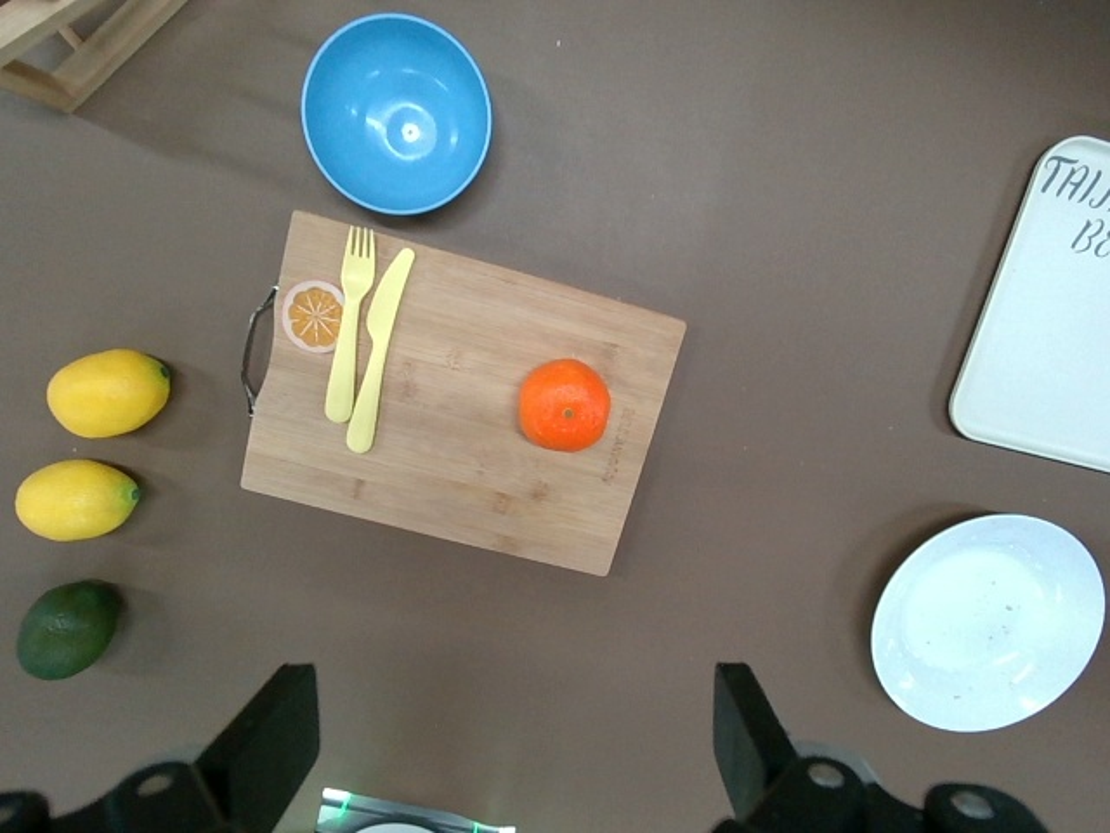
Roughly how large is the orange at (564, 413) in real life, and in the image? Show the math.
Actual size ≈ 7.2 cm
Opposite edges: (564, 358), (564, 450)
Size in pixels = 450 − 358 = 92 px
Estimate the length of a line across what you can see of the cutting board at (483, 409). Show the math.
Actual size ≈ 32.5 cm
Opposite edges: (270, 347), (643, 456)
Size in pixels = √((643 − 270)² + (456 − 347)²) = 389 px
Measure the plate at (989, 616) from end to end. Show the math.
Actual size ≈ 22.4 cm
Opposite edges: (903, 708), (1073, 537)
Size in pixels = √((1073 − 903)² + (708 − 537)²) = 241 px
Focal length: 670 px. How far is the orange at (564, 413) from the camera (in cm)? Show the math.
Distance = focal length × actual size ÷ size in pixels = 670 × 7.2 ÷ 92 = 52.4 cm
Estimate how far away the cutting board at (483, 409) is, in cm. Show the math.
Distance = focal length × actual size ÷ size in pixels = 670 × 32.5 ÷ 389 = 56.0 cm
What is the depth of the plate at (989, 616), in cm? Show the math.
Distance = focal length × actual size ÷ size in pixels = 670 × 22.4 ÷ 241 = 62.3 cm
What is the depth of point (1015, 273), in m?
0.580
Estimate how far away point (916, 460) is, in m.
0.615
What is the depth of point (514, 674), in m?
0.637
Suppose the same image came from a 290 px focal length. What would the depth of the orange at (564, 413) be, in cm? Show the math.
Distance = focal length × actual size ÷ size in pixels = 290 × 7.2 ÷ 92 = 22.7 cm
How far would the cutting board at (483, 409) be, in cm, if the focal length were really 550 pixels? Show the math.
Distance = focal length × actual size ÷ size in pixels = 550 × 32.5 ÷ 389 = 46.0 cm
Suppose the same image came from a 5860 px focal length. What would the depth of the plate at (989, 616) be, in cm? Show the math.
Distance = focal length × actual size ÷ size in pixels = 5860 × 22.4 ÷ 241 = 544.7 cm
